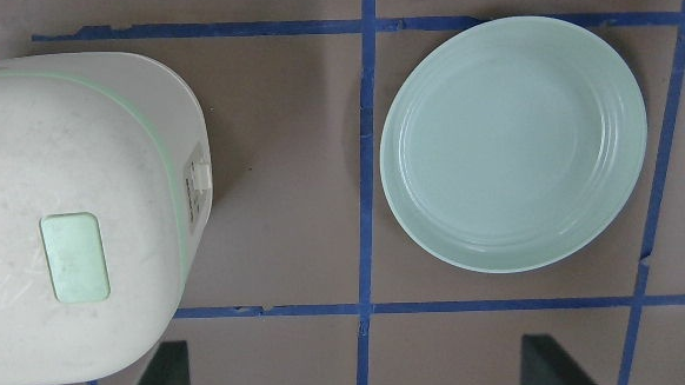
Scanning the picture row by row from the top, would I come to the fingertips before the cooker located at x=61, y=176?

no

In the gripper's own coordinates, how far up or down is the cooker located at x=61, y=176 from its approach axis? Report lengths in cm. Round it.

4 cm up

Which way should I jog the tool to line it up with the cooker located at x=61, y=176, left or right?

left

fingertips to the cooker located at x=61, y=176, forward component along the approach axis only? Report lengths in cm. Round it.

about 9 cm

